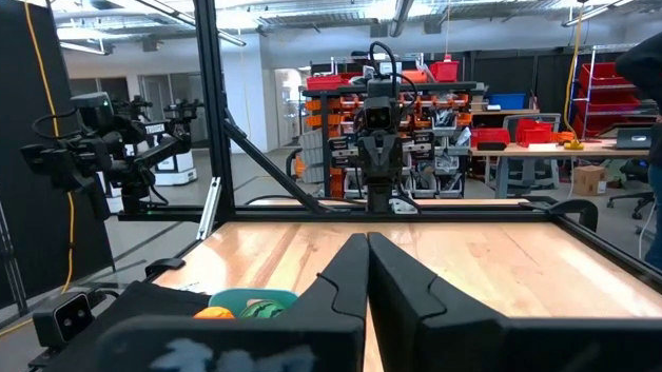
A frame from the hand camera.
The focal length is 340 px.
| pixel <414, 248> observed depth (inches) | 24.2 |
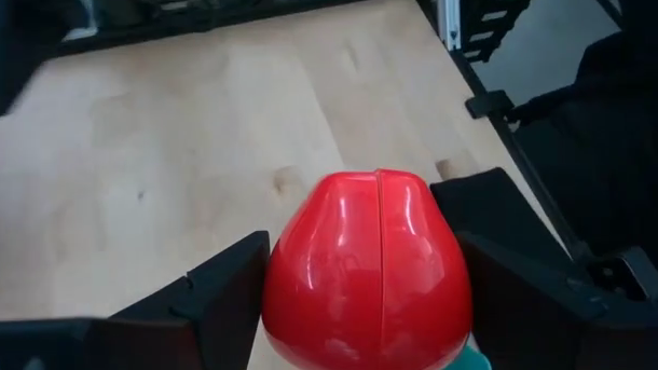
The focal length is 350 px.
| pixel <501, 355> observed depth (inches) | 3.4 |
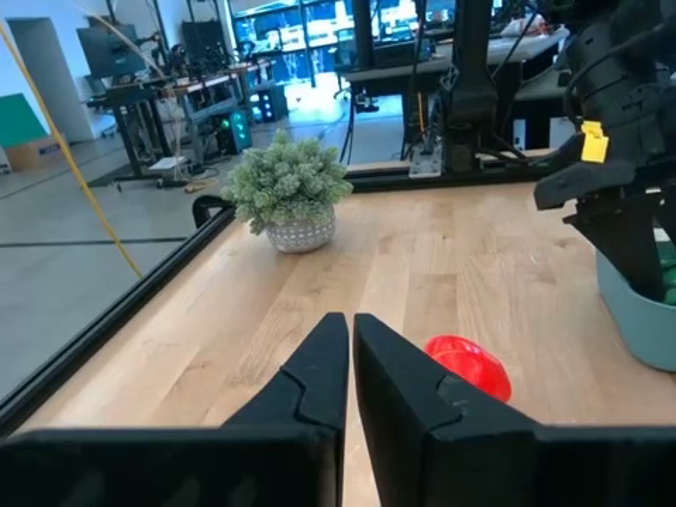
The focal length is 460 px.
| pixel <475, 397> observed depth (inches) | 2.7 |
